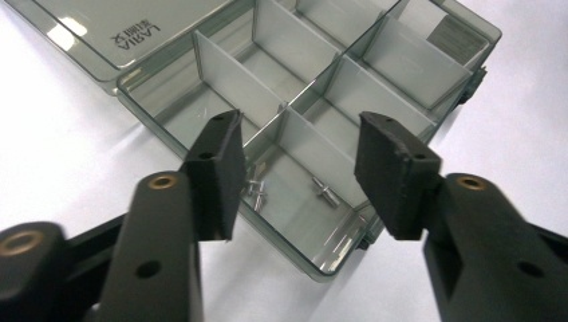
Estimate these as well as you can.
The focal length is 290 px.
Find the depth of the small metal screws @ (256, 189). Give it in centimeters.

The small metal screws @ (256, 189) sits about 16.6 centimeters away.

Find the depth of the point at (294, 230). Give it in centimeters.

The point at (294, 230) sits about 16.1 centimeters away.

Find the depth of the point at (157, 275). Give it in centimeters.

The point at (157, 275) sits about 5.1 centimeters away.

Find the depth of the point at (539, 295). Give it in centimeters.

The point at (539, 295) sits about 4.7 centimeters away.

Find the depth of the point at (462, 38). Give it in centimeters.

The point at (462, 38) sits about 20.2 centimeters away.

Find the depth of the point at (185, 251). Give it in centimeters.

The point at (185, 251) sits about 5.6 centimeters away.

